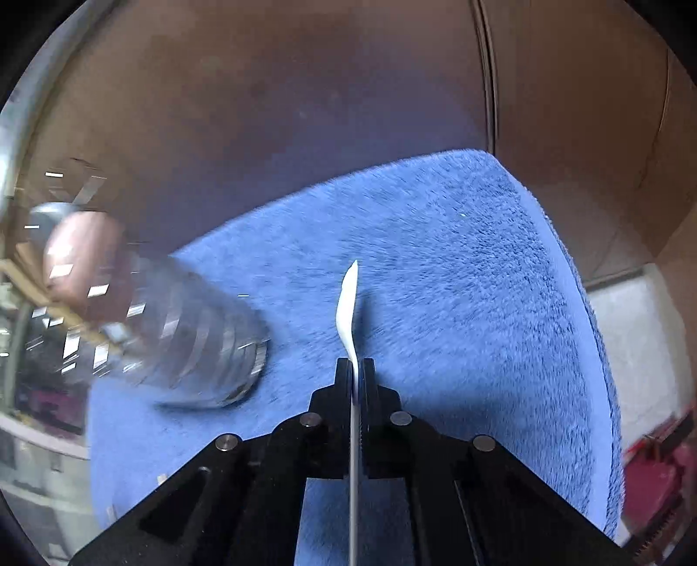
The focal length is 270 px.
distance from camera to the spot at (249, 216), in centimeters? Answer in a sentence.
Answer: The estimated depth of the spot at (249, 216) from the camera is 24.2 cm.
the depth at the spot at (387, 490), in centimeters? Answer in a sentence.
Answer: Measured from the camera, the spot at (387, 490) is 11.1 cm away.
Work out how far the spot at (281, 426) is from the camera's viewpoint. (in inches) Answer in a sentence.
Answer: The camera is separated from the spot at (281, 426) by 2.9 in.
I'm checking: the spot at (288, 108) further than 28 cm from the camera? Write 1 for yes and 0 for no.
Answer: 0
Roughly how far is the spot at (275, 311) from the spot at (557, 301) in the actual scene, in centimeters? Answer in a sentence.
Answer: Measured point to point, the spot at (275, 311) and the spot at (557, 301) are 18.5 cm apart.
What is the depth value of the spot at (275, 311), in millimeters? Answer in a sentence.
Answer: The spot at (275, 311) has a depth from the camera of 184 mm.
